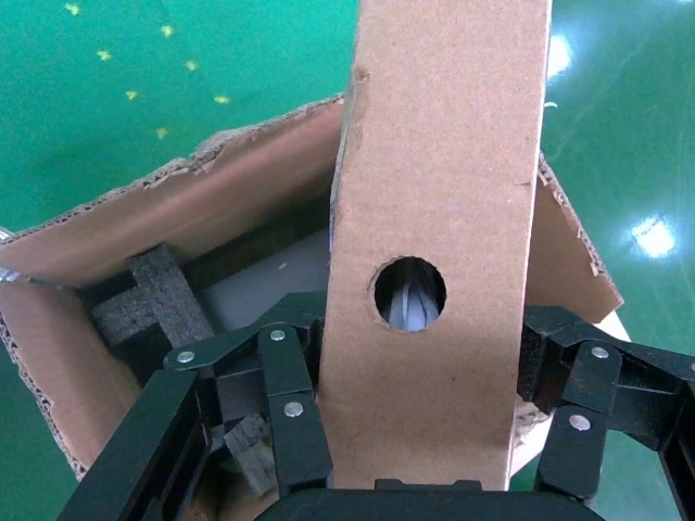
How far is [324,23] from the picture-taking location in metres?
0.576

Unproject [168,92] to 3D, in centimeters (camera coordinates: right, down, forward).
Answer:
(-19.8, -18.7, 54.0)

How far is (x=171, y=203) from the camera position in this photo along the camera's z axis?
0.398 meters

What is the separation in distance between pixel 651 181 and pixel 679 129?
9.5 centimetres

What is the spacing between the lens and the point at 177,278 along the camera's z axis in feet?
1.525

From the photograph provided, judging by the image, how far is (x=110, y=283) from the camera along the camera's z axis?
48.5 centimetres

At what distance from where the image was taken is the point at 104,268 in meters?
0.450

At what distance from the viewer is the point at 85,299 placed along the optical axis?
1.537 feet

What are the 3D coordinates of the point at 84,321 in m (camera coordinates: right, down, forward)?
(-0.239, 0.056, 0.444)

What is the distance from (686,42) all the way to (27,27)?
0.854 metres

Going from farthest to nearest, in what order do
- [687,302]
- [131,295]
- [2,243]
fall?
[687,302], [131,295], [2,243]

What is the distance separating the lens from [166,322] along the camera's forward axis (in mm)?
459

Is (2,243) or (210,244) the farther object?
(210,244)

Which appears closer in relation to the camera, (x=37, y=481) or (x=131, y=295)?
(x=131, y=295)

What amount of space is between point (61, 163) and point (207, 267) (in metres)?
0.184

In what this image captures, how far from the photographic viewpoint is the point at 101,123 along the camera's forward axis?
527mm

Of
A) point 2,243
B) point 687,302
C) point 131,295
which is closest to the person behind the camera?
point 2,243

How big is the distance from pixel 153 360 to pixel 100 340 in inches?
2.69

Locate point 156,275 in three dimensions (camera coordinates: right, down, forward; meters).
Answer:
(-0.180, 0.014, 0.460)

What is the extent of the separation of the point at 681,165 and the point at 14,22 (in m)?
0.849

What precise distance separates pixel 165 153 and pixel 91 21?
0.164 meters

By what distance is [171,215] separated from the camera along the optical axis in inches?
16.44

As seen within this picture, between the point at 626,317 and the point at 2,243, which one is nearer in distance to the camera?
the point at 2,243
